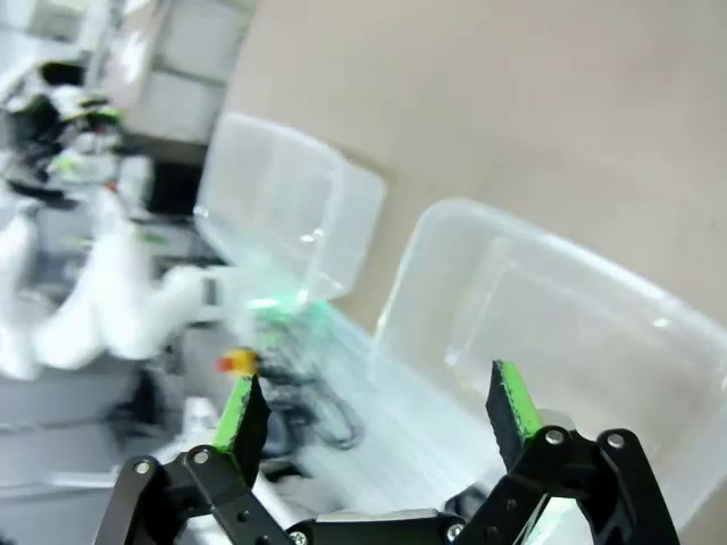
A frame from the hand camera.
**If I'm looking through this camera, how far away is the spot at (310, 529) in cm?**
7.7cm.

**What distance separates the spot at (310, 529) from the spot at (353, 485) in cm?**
80.0cm.

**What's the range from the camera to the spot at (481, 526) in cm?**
7.4cm.

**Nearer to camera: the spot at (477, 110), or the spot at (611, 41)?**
The spot at (611, 41).

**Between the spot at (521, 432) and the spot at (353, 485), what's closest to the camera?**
The spot at (521, 432).

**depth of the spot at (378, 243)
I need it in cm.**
53.0cm.

